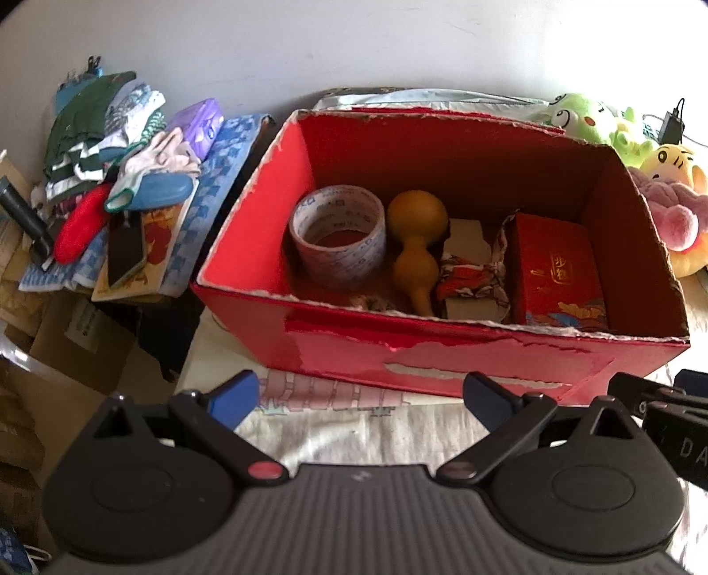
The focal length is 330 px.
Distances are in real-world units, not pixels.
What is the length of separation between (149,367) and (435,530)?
56.36 inches

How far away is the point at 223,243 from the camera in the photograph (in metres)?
0.186

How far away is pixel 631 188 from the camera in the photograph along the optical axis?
18.6 centimetres

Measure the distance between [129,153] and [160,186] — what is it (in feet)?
0.646

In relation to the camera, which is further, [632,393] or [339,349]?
[339,349]

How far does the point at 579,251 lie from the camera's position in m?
0.257

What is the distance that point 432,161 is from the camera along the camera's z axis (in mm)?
275

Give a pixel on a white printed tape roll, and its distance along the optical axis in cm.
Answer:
(339, 237), 33.8 cm

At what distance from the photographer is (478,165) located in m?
0.267

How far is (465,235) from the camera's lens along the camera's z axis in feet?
0.929

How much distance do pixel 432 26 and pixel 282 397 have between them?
0.604 m

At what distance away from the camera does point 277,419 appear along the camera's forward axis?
251 mm

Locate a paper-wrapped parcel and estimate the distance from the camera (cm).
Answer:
(469, 279), 25.8 cm

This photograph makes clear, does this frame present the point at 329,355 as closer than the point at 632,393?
No

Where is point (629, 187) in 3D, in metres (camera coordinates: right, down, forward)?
(0.209, -0.085, 0.189)

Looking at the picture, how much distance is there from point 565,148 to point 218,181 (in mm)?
456

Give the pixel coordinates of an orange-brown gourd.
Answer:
(416, 248)

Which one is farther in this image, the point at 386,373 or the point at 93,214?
the point at 93,214

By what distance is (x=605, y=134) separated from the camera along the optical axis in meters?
0.337

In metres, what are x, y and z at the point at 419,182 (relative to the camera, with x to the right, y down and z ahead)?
(0.051, -0.106, 0.296)
